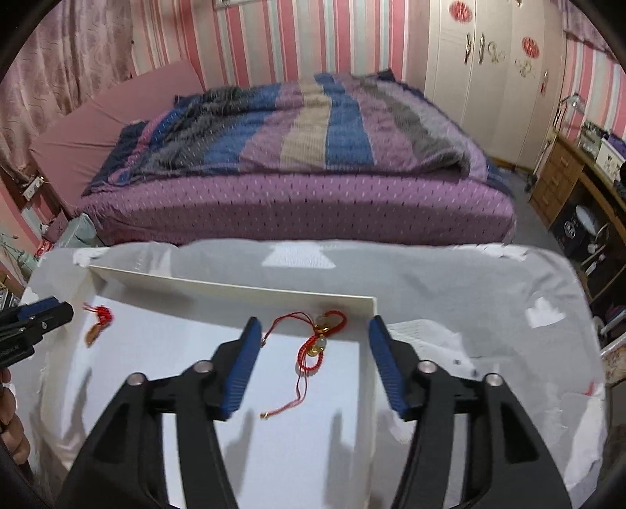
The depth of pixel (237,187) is 0.791 meters.
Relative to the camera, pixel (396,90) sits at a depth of 1.470 meters.
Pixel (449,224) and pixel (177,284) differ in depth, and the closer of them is pixel (177,284).
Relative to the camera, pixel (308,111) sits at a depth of 1.088 meters.
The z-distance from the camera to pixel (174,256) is 0.239 meters.
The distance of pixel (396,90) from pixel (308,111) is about 0.947 meters.
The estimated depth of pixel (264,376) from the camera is 0.168 meters.
